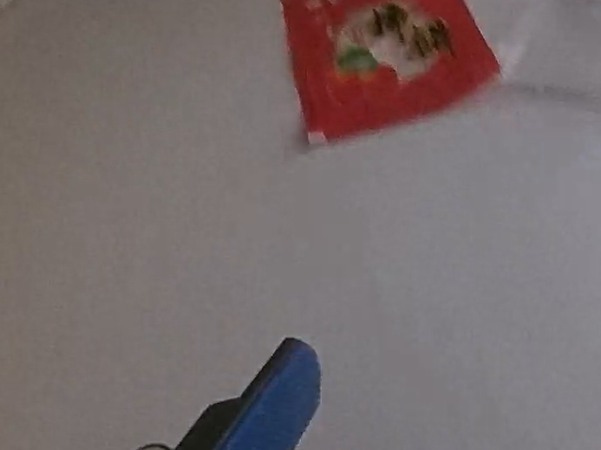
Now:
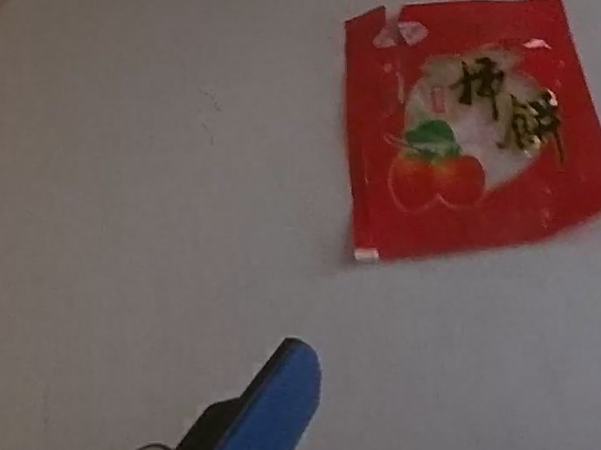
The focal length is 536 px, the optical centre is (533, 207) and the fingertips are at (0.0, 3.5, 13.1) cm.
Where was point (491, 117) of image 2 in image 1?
[399, 40]
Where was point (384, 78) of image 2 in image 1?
[316, 27]
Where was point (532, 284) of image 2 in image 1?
[441, 138]
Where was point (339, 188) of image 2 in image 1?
[291, 100]
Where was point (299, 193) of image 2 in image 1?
[262, 110]
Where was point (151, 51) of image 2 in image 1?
[127, 45]
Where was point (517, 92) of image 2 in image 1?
[417, 22]
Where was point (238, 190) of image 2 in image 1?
[214, 118]
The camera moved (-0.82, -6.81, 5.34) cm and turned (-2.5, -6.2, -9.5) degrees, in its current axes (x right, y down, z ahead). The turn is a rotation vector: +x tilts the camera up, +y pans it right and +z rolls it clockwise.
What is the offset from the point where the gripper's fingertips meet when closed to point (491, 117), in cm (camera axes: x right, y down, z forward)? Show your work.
Match in image 1: (399, 40)
Lens distortion: too large to triangulate
Depth: about 20.1 cm
Right of the camera = (x - centre x) * depth / focal length = (491 - 533) * 20.1 / 536 = -1.6 cm
Down from the camera = (y - centre y) * depth / focal length = (117 - 207) * 20.1 / 536 = -3.4 cm
Offset = (right, down, depth) - fingertips = (-1.6, -3.4, 20.1) - (0.0, 3.5, 13.1) = (-1.6, -6.9, 7.0) cm
Would closing now pinch that exact spot? no
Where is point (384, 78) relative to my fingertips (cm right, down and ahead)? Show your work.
Match in image 1: (316, 27)
Lens distortion: too large to triangulate
Depth: about 20.5 cm
Right of the camera: about -6.0 cm
Down from the camera: about -5.2 cm
Offset = (right, down, depth) - fingertips = (-6.0, -5.2, 20.5) - (0.0, 3.5, 13.1) = (-6.0, -8.7, 7.4) cm
Would closing now pinch that exact spot? no
